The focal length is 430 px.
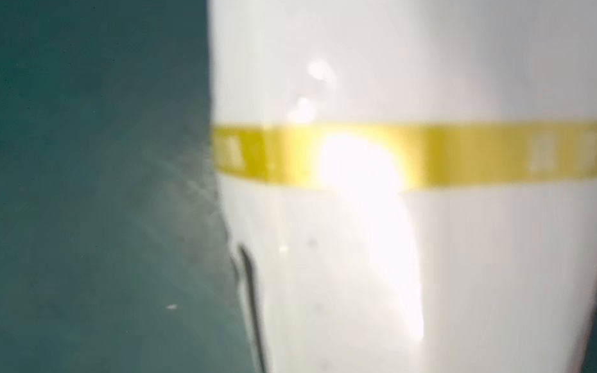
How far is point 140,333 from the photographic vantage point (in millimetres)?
183

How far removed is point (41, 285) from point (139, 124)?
0.241ft

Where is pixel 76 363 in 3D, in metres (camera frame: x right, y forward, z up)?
(-0.084, 0.194, -0.066)

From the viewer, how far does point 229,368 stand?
0.174 m

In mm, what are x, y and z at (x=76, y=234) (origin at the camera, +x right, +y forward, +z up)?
(-77, 184, -18)

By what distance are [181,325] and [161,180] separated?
0.052m

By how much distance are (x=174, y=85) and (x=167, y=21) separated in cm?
1.9

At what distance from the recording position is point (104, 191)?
17.8 cm

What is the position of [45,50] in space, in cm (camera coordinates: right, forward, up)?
(-8.0, 17.6, 4.1)

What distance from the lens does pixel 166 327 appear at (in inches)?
7.06

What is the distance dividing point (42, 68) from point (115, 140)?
0.104ft

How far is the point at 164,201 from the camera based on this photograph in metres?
0.171

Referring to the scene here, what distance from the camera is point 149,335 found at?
0.182 metres

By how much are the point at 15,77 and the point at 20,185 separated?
35 millimetres

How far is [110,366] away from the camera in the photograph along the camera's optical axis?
19.0 centimetres

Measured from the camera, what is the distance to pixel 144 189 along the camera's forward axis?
0.173 m

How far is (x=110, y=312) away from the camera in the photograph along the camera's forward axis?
0.609 ft
